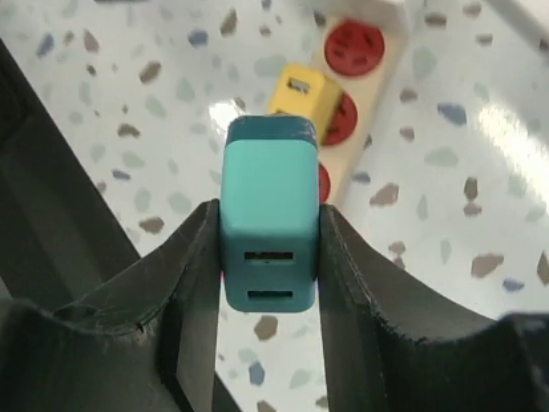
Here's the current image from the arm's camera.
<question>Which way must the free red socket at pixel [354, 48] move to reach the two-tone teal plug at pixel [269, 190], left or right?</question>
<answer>left</answer>
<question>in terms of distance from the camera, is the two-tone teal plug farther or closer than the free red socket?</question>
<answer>closer</answer>
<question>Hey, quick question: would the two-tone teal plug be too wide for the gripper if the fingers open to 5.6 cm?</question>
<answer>no</answer>
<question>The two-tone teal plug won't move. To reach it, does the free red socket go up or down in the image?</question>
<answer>down</answer>
